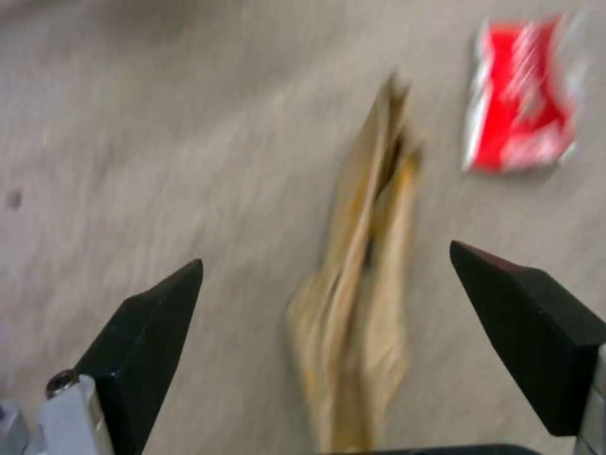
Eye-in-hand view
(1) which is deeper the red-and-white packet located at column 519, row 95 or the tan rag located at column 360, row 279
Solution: red-and-white packet
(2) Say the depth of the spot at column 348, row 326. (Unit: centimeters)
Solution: 17.6
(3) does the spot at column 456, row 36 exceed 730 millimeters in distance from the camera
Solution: No
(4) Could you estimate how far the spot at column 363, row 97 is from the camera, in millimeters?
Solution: 300
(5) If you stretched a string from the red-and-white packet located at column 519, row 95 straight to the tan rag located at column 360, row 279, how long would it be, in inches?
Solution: 8.5
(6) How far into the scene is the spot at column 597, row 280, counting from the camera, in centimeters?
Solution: 22.8
